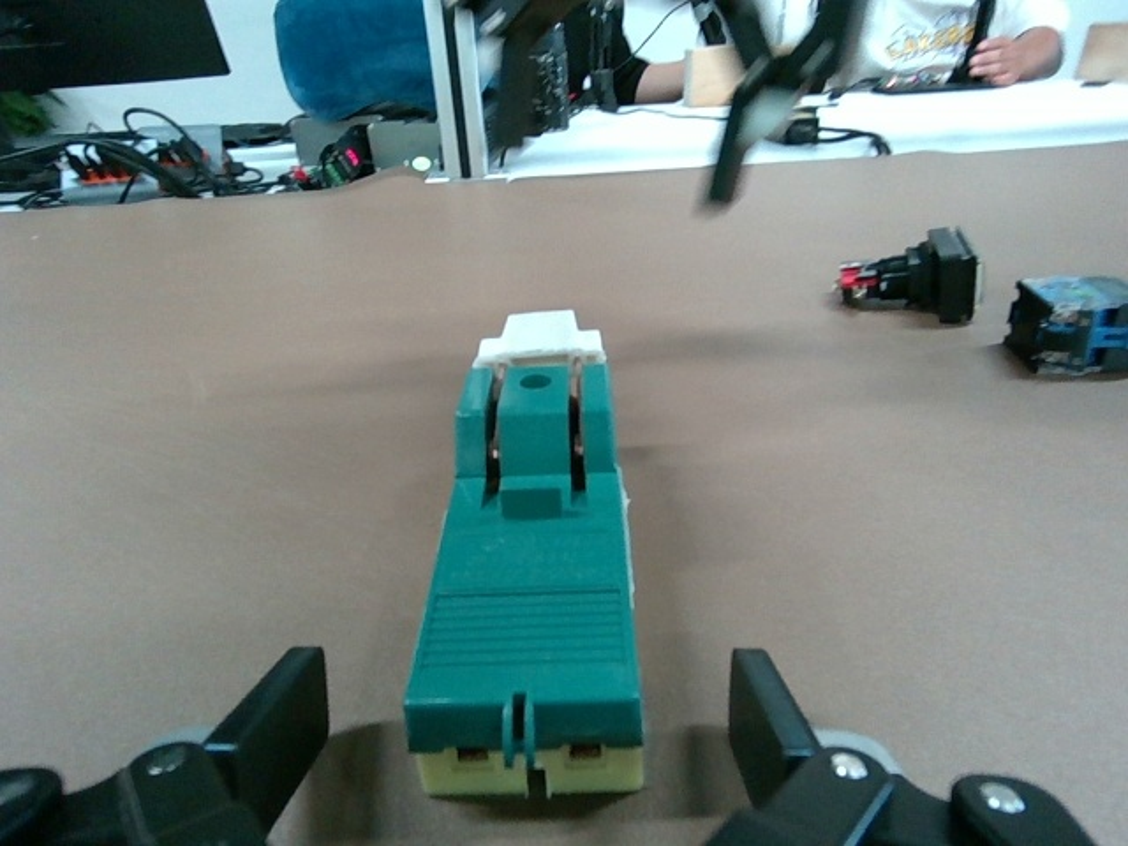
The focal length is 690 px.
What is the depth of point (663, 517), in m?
0.21
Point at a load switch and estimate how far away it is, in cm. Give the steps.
Position in the image: (529, 582)
Edge pixels: (436, 561), (630, 549)
Apparent span = sqrt((630 - 436)**2 + (561 - 549)**2) = 194 px
True span ~ 4.3 cm
Distance from the camera = focal length * true span / apparent span = 690 * 4.3 / 194 = 15.3 cm
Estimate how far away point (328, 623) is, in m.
0.18
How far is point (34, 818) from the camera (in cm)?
9.5
